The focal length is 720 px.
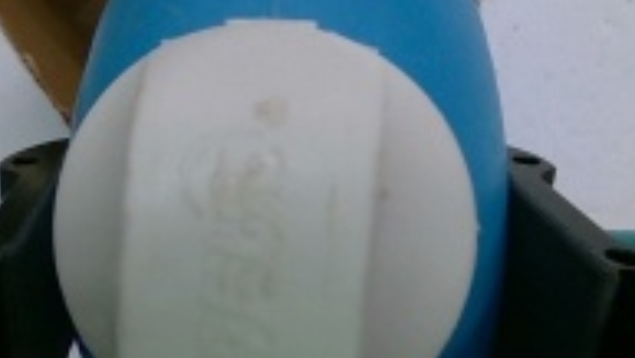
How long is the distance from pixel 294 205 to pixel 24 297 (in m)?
0.036

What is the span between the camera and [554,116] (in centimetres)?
39.4

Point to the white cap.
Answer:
(264, 277)

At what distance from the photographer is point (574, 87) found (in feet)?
1.294

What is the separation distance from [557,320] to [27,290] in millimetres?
61

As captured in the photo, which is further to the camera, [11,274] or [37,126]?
[37,126]

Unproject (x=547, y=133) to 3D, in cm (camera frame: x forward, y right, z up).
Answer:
(39.4, 11.7, 2.4)

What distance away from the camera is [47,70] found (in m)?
0.238

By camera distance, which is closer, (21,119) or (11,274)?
(11,274)

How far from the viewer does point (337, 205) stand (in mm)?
65

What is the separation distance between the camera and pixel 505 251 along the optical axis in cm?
9.7

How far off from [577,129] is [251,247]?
35.8 cm

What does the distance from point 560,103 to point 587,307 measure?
0.332 meters

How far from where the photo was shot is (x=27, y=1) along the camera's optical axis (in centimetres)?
29.1

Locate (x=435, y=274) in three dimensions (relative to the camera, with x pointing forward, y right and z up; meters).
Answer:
(0.074, 0.011, -0.009)

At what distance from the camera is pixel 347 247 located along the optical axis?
0.065 meters

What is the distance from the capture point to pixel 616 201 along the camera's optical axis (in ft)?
1.288
